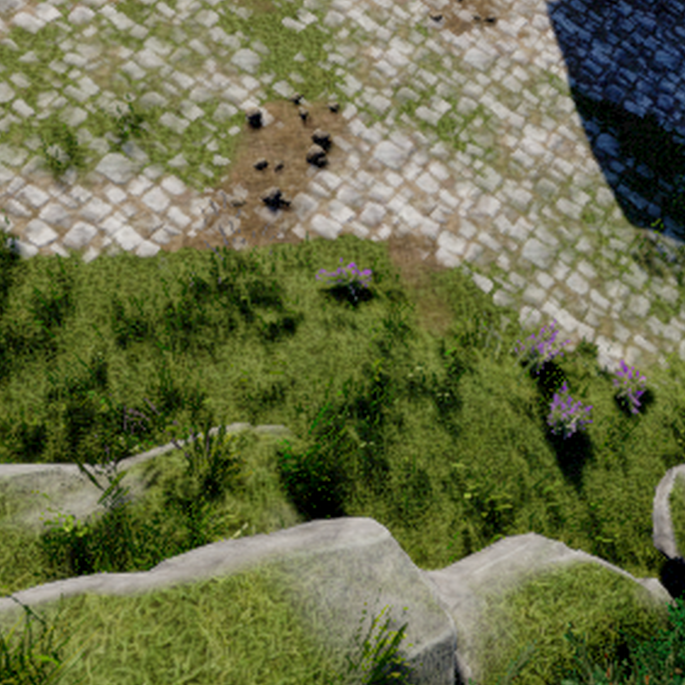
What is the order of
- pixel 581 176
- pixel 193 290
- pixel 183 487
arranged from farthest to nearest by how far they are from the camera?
pixel 581 176 > pixel 193 290 > pixel 183 487

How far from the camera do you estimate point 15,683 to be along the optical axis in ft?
18.1

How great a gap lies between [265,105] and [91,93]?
248cm

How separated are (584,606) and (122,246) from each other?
7.21m

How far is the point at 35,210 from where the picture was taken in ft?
35.9

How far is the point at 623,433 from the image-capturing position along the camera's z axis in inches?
399

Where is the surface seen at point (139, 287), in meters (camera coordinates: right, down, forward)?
(-2.53, -0.80, 10.70)

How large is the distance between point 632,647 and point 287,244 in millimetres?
6580

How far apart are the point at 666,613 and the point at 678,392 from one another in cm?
373

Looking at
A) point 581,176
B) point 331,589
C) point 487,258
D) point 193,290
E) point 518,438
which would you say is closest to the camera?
point 331,589

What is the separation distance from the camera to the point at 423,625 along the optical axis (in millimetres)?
6601

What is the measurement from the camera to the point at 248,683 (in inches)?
239

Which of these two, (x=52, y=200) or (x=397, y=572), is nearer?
(x=397, y=572)

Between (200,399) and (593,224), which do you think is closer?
(200,399)

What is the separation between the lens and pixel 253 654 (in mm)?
6203

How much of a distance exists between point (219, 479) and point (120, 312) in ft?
9.04

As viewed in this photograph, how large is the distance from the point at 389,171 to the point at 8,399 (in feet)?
19.1

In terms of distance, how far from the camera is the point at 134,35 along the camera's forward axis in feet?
40.1

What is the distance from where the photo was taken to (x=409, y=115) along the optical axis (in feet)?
40.3

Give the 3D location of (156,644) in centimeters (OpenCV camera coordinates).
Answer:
(-120, 201, 611)

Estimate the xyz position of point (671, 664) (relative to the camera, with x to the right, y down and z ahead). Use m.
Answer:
(2.88, 2.72, 6.86)

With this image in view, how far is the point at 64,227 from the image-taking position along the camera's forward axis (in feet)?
35.7

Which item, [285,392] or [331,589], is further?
[285,392]
